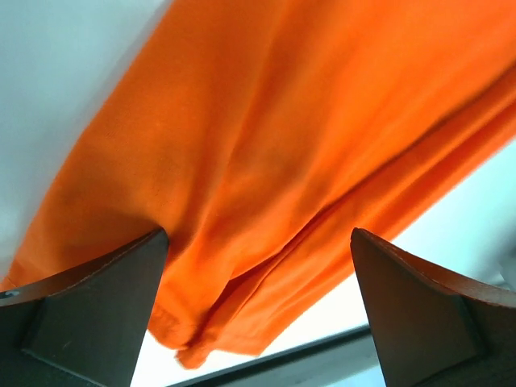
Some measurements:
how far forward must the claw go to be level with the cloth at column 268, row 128 Close to 0.9 in.
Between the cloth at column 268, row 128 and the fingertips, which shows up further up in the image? In the image, the cloth at column 268, row 128 appears further up.
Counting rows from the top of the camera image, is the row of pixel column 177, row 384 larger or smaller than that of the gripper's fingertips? The row number is larger for pixel column 177, row 384.
